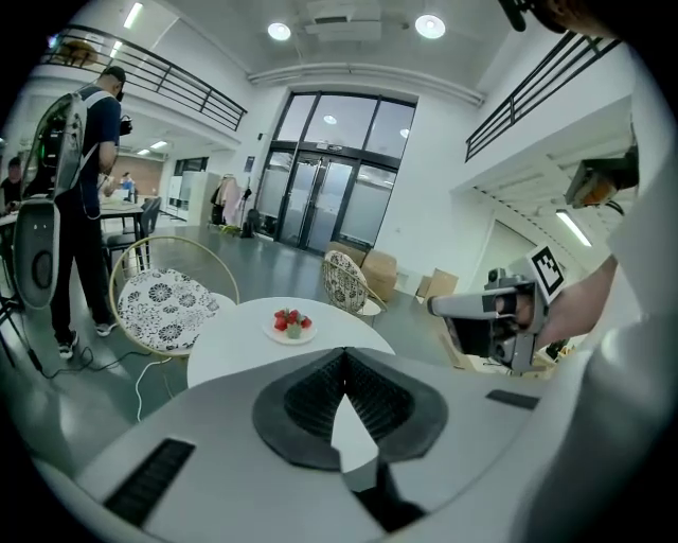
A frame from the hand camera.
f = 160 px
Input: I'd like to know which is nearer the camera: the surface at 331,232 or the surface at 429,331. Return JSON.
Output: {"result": "surface at 429,331"}
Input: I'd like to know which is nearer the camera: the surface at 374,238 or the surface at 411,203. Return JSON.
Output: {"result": "surface at 411,203"}
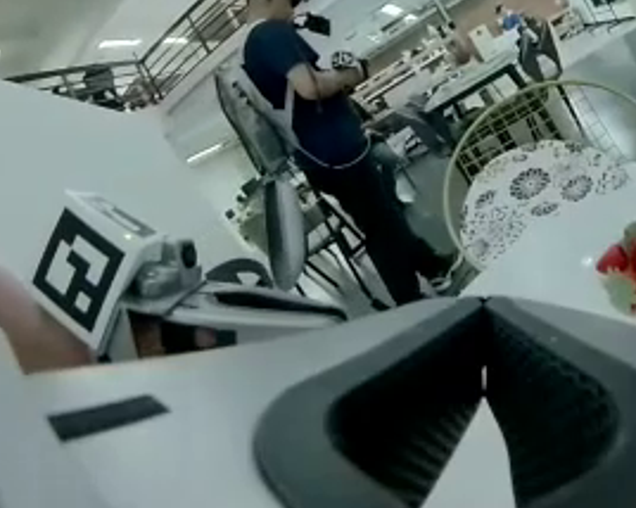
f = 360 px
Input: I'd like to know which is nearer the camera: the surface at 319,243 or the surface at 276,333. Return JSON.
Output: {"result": "surface at 276,333"}
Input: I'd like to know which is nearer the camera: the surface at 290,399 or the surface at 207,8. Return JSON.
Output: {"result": "surface at 290,399"}
